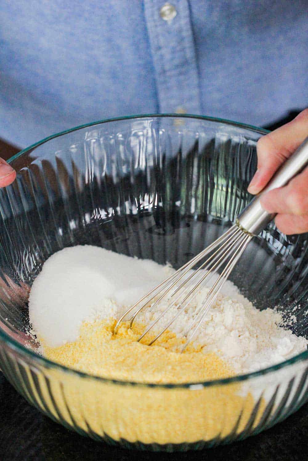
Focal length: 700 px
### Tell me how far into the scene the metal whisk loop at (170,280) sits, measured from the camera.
18.4 inches

